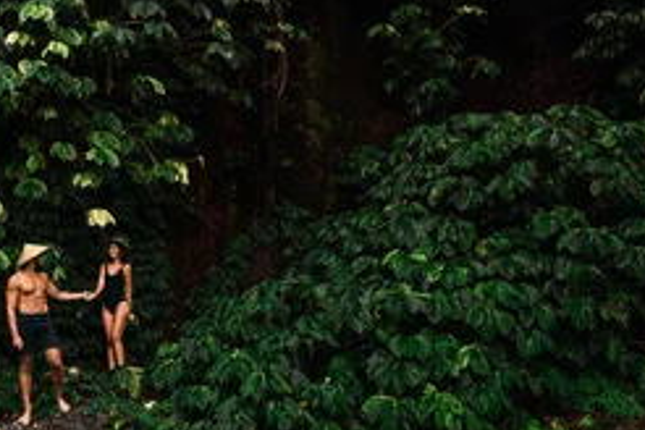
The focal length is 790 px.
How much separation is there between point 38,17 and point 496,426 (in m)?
5.49

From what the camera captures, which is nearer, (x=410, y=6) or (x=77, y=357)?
(x=77, y=357)

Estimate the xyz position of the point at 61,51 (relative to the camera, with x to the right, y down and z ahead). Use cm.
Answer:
(-250, -156, 722)

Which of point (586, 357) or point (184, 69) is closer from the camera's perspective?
point (586, 357)

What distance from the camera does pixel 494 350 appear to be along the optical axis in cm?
699

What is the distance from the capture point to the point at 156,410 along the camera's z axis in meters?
6.60

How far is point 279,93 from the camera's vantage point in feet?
33.0

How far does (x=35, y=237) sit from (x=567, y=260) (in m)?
5.19

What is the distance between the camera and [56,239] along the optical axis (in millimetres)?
8139

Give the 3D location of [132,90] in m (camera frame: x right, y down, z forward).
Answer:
(-2.11, -1.37, 8.44)

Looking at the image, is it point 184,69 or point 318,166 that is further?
point 318,166

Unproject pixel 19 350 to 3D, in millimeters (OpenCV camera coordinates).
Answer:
(-2890, 1286, 7185)

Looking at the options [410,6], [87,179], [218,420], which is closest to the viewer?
[218,420]

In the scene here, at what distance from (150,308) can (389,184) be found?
3044 mm

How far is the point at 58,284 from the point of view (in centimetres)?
800

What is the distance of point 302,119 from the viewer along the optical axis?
36.5 feet

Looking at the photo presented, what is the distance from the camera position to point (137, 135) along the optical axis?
8.46 m

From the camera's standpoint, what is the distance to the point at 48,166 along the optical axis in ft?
25.8

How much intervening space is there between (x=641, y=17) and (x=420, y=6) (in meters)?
2.71

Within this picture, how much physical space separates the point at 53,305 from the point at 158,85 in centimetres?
264

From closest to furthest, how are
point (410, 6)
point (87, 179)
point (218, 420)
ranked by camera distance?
point (218, 420) → point (87, 179) → point (410, 6)

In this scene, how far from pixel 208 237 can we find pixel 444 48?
408cm

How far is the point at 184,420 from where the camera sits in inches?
251
